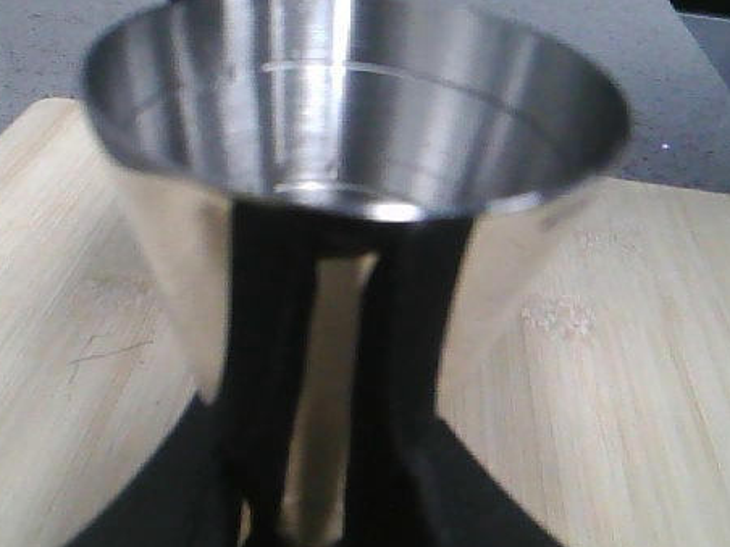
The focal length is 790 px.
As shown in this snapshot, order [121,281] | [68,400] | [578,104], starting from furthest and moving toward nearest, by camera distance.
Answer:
[121,281]
[68,400]
[578,104]

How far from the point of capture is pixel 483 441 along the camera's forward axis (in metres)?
0.189

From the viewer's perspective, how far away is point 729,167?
353 millimetres

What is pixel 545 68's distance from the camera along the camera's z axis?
9.2cm

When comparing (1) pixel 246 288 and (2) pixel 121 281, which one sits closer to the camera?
(1) pixel 246 288

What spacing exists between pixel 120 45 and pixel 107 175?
18.3cm

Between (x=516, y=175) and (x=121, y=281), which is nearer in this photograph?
(x=516, y=175)

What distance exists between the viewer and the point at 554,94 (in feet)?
0.295

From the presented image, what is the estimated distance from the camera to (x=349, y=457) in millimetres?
83

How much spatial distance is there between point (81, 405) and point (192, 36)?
0.381 ft

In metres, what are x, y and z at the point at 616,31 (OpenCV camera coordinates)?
(0.148, -0.143, 0.473)

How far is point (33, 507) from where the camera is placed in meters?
0.160

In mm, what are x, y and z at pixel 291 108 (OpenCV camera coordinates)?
(-10, -22, 105)

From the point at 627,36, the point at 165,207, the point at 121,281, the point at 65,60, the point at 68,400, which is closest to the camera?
the point at 165,207

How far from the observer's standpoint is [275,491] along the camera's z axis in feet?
0.296

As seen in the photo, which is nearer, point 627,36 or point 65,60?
point 65,60

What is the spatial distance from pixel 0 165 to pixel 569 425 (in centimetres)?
18.8

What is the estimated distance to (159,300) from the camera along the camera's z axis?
210mm

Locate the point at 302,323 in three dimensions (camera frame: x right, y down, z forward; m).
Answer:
(-0.005, 0.004, 0.065)

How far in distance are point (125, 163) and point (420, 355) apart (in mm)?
31

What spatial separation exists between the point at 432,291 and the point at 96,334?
15.3 centimetres

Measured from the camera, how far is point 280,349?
69 millimetres

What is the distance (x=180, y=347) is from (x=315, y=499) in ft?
0.380
